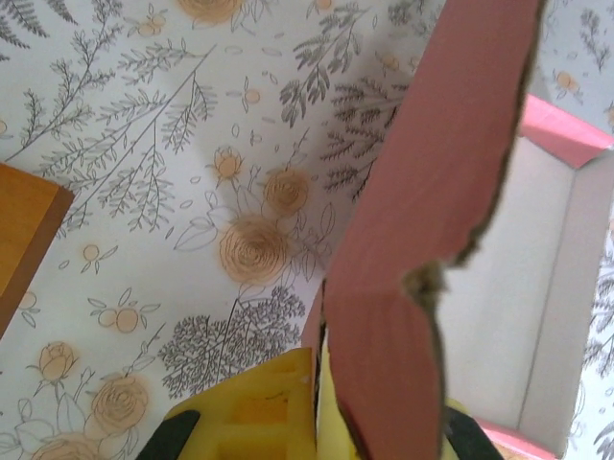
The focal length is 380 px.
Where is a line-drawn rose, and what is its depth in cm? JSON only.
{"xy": [252, 246], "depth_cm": 22.1}
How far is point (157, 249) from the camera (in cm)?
21.1
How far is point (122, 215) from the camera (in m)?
0.211
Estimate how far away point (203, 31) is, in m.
0.239
